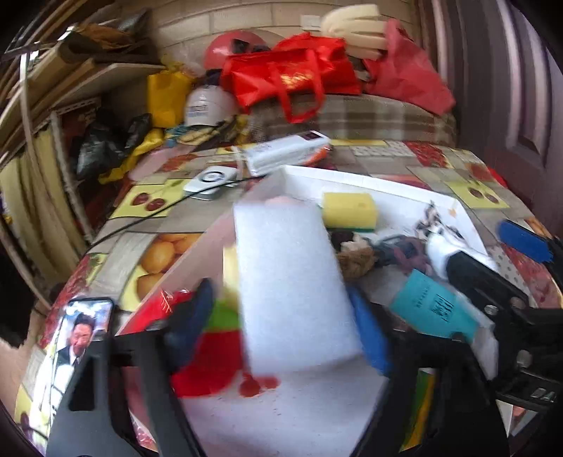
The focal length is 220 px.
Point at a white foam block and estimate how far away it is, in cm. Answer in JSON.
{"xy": [296, 308], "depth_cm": 8.8}
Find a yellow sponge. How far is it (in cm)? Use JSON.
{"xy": [354, 211], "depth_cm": 21.4}
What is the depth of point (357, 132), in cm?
59.3
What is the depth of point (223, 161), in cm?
42.0
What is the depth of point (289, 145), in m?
0.35
